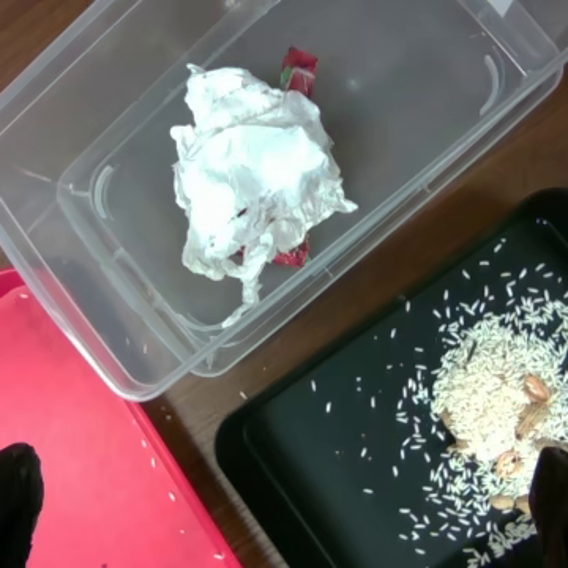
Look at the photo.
### gripper to the white tissue: go left or go right?
left

### In the wrist camera image, what side-to-side and up-down translation aligns the tool tip with the black tray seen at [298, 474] in cm? Roughly is fine.
right by 1 / down by 19

### Along the direction of approach, how far does the black tray lie ahead of the tips in cm? Roughly is fine. Number only.
19

